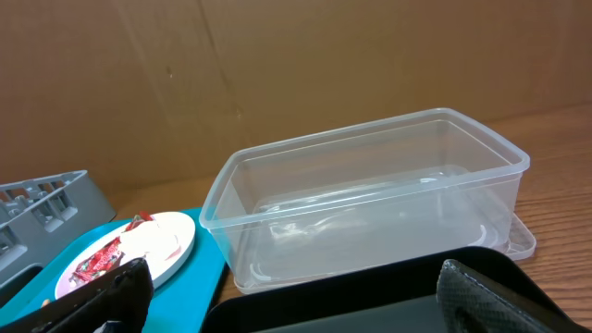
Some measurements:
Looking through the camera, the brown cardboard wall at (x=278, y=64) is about 553 mm away.
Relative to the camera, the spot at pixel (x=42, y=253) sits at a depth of 452 mm.
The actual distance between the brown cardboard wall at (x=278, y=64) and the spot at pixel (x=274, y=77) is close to 25 mm.
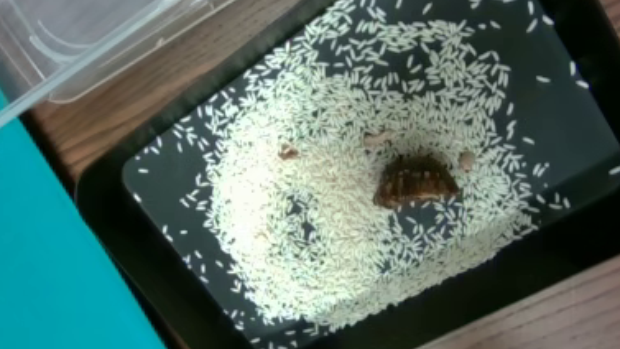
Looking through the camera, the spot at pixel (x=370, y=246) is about 322 mm away.
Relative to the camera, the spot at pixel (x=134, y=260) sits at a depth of 319 mm.
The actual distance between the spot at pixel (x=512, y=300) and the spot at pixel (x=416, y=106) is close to 116 mm.
